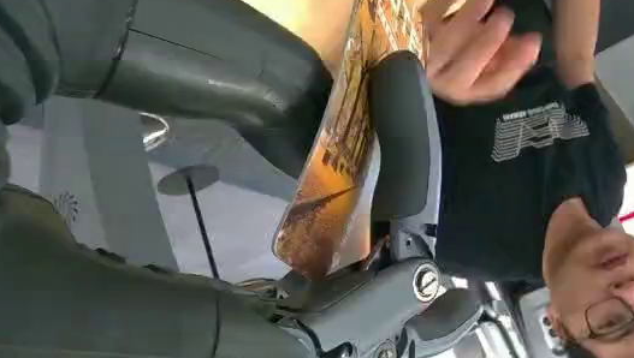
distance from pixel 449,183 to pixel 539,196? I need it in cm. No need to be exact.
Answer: Best guess: 15 cm.
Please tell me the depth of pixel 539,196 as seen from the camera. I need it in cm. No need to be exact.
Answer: About 82 cm from the camera.
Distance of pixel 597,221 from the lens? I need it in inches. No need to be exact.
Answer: I'd say 31 in.
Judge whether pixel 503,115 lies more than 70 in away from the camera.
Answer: No
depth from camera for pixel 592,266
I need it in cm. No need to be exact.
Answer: I'd say 71 cm.
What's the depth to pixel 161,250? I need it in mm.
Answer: Maybe 1322 mm.
